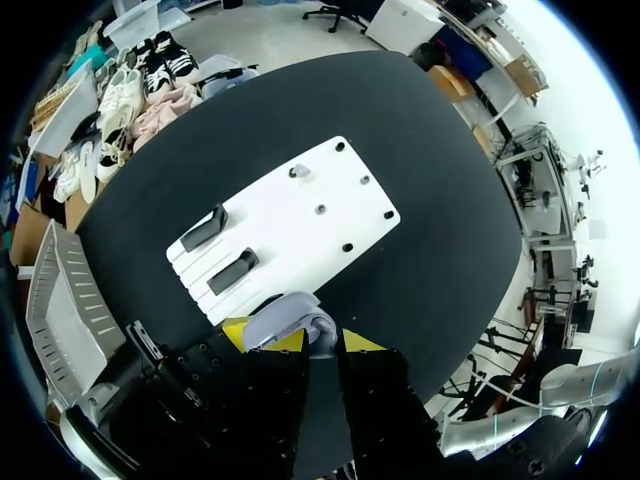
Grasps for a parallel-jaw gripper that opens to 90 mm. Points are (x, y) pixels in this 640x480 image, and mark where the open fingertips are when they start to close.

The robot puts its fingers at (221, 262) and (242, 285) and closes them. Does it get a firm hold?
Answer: Yes

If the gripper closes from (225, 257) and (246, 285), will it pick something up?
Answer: Yes

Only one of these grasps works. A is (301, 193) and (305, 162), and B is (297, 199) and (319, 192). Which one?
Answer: A

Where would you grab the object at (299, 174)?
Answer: [[282, 187], [316, 166]]

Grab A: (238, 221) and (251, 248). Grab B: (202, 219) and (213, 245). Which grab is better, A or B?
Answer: B

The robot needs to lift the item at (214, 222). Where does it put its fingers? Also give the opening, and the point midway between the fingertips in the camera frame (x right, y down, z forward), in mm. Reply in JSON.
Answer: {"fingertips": [[199, 217], [218, 245]], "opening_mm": 44, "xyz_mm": [-140, -24, 228]}

